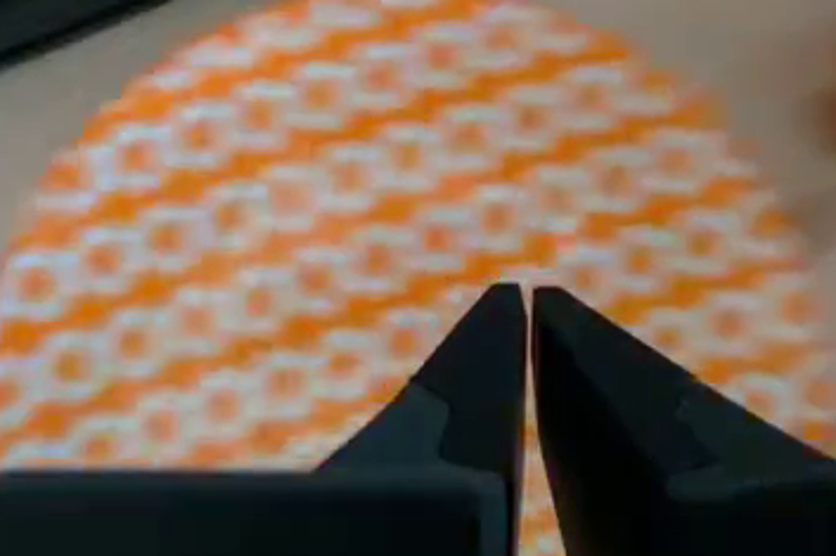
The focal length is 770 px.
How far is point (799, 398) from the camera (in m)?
0.197
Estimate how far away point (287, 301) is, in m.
0.199
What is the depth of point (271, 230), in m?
0.199
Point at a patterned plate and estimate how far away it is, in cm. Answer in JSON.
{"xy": [401, 147], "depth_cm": 20.3}
